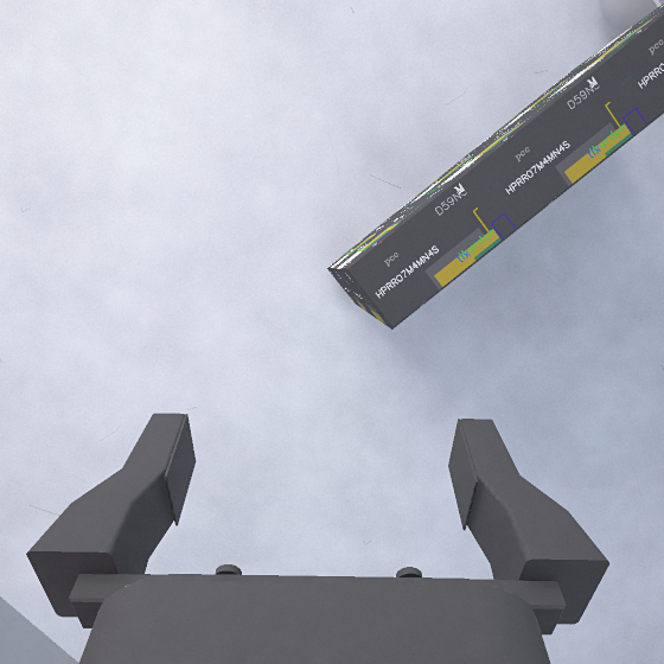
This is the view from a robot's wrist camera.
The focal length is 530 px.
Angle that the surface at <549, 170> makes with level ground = 0°
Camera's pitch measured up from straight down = 8°
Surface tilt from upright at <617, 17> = 13°
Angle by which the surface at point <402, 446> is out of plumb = 90°
